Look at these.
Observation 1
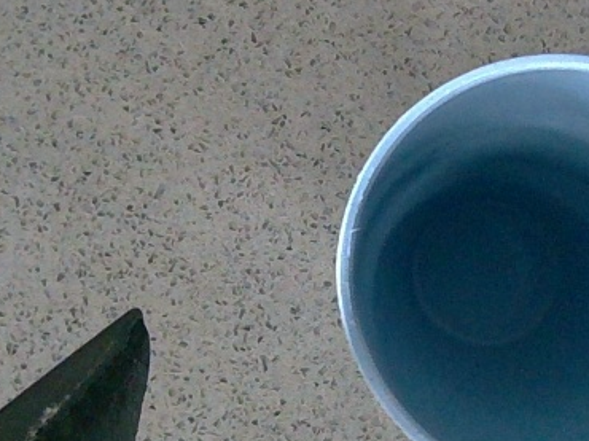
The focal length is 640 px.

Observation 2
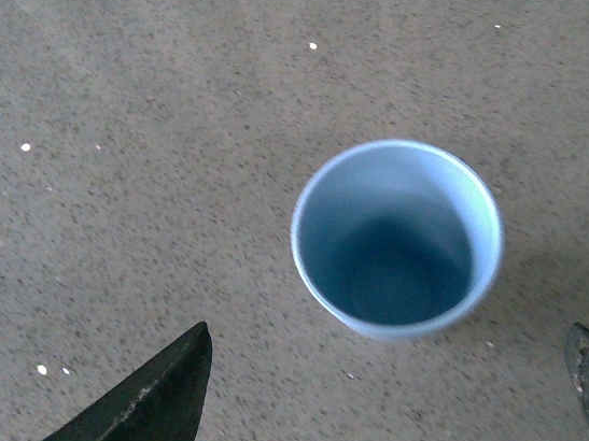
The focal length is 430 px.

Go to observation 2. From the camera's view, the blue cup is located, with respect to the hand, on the right.
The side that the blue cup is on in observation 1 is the right.
